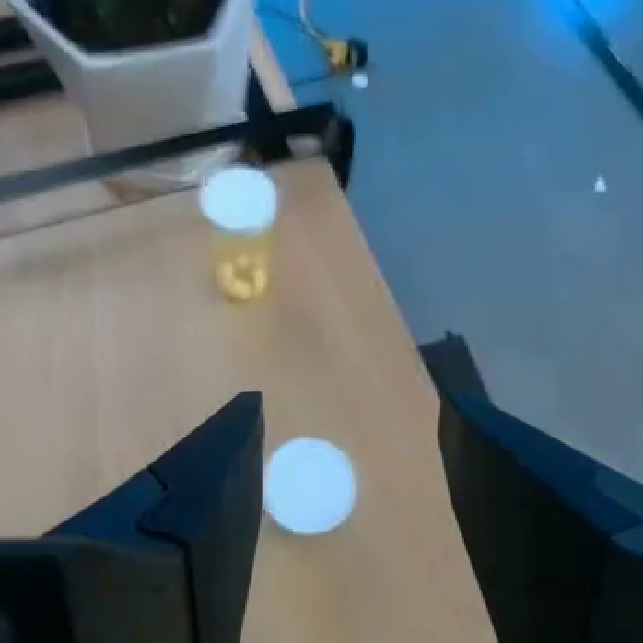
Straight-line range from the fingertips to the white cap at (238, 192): 0.119 m.
